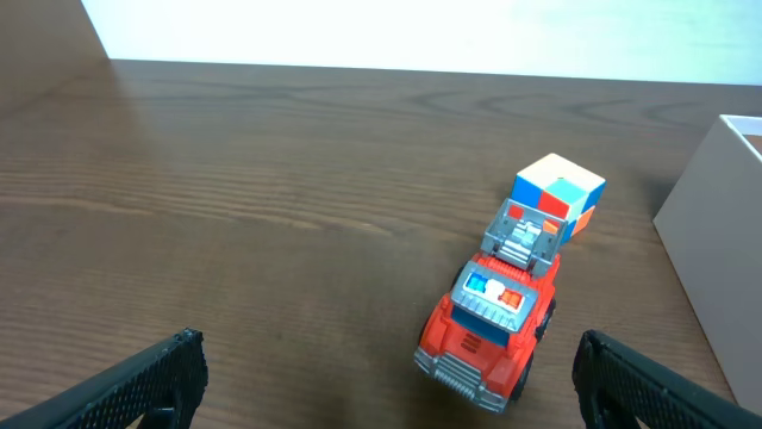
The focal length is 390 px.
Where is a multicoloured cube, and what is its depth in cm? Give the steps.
Position in the image: (556, 186)
Edge pixels: (531, 165), (589, 216)
Span in the image = √((589 − 531)² + (216 − 165)²) = 77 px
True span ≈ 6.2 cm
Depth = focal length × true span / span in the image = 390 × 6.2 / 77 = 31.4 cm
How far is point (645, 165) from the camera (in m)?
0.397
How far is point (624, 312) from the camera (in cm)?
26.9
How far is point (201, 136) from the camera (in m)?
0.452
